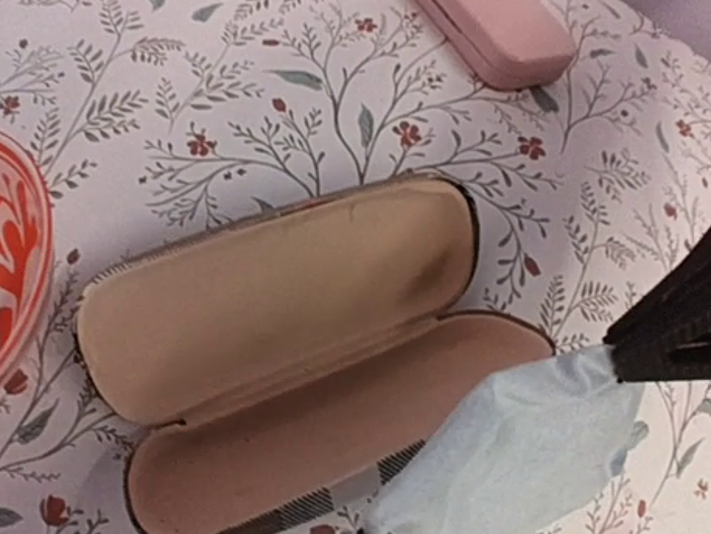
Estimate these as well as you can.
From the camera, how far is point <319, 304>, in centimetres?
19.4 cm.

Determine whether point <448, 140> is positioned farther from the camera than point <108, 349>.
Yes.

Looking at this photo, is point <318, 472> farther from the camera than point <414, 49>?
No.

